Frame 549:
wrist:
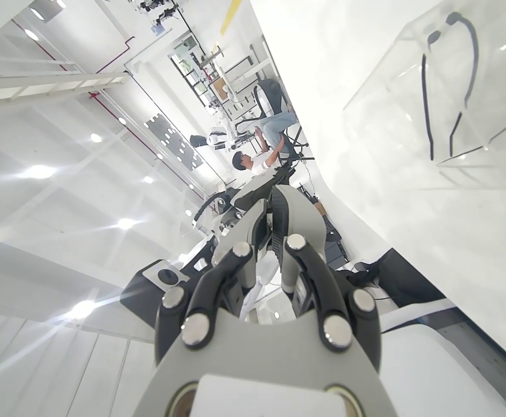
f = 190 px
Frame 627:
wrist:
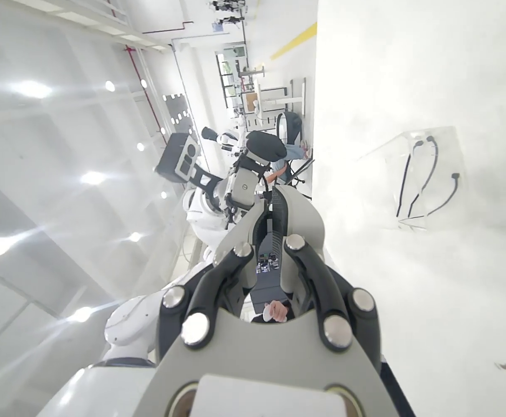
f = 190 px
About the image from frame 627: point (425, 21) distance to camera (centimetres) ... 15
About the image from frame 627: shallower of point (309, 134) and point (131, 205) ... point (309, 134)
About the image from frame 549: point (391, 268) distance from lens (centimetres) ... 82
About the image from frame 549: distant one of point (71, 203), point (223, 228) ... point (71, 203)
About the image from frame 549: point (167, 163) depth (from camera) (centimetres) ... 590
